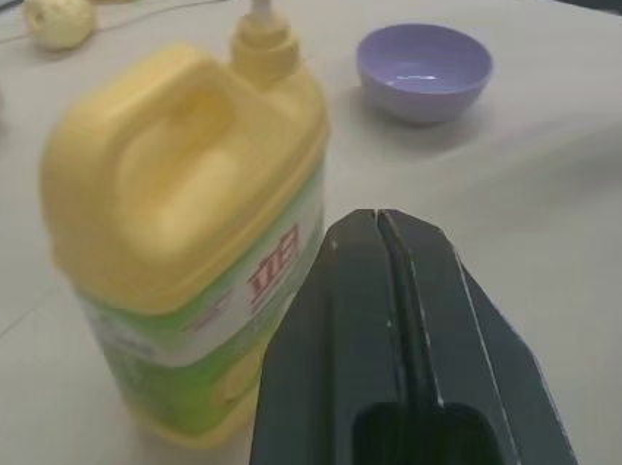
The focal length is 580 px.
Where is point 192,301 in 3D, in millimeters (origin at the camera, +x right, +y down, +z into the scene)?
(-45, 26, 223)

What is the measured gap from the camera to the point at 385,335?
0.07 m

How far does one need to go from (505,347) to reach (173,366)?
20.9 centimetres

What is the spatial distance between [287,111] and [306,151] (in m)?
0.02

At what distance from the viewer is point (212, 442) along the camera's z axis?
305 mm

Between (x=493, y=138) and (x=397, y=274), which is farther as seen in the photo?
(x=493, y=138)

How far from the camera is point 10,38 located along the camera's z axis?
24.84 inches

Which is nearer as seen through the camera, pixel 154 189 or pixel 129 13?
pixel 154 189

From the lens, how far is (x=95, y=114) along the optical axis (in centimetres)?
19.1

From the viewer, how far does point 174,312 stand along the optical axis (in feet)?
0.73

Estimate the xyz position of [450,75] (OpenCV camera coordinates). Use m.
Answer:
(0.131, -0.149, 0.535)

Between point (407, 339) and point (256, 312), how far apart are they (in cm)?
19.7

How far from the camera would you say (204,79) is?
21.2cm

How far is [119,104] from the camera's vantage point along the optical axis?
0.636 feet

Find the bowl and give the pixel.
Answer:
[425, 69]

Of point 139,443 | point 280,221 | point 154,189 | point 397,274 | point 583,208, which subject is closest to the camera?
point 397,274

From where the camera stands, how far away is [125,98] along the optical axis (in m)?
0.20

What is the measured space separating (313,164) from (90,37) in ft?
1.60
